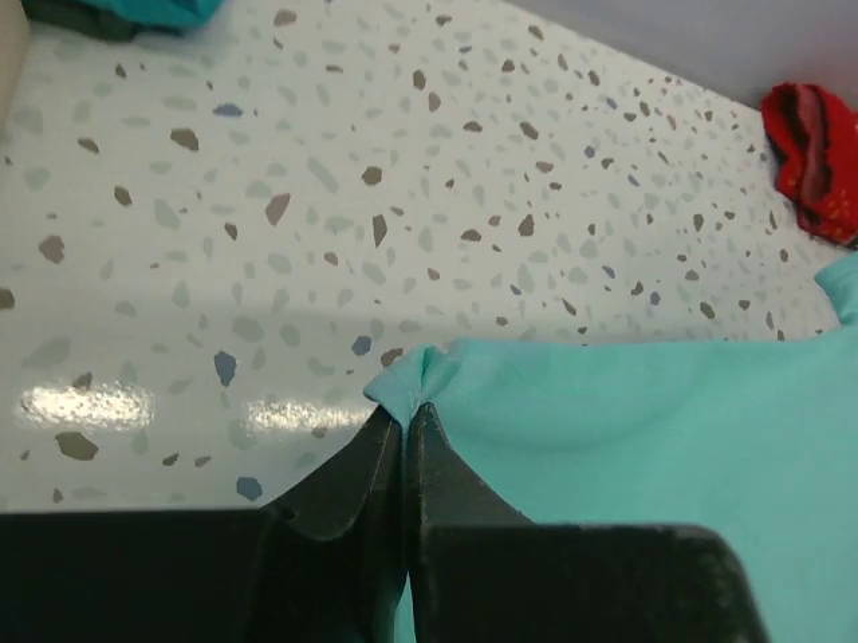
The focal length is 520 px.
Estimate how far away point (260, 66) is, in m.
0.39
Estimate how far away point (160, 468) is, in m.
0.29
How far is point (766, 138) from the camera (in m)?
0.67
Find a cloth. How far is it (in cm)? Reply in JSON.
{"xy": [809, 123], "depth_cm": 63.3}
